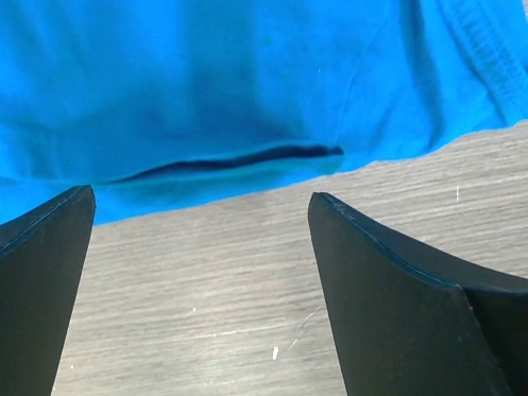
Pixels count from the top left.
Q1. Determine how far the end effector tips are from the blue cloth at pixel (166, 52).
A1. 63mm.

